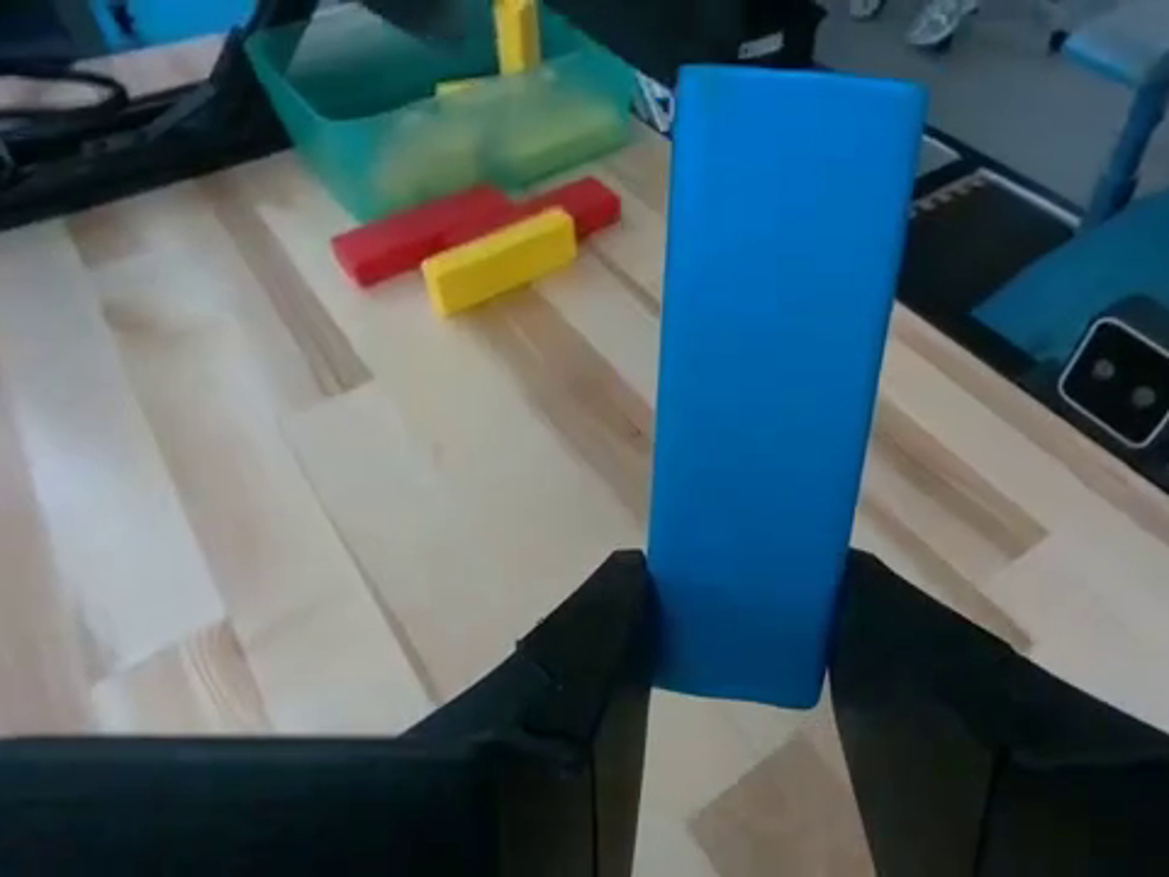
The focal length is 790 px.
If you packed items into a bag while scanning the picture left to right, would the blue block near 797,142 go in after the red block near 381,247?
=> Yes
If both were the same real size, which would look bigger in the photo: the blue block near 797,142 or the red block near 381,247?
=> The blue block
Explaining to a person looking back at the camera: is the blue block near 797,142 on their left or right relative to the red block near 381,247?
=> Left
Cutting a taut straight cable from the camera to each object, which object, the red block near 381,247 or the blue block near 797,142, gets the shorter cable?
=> The blue block
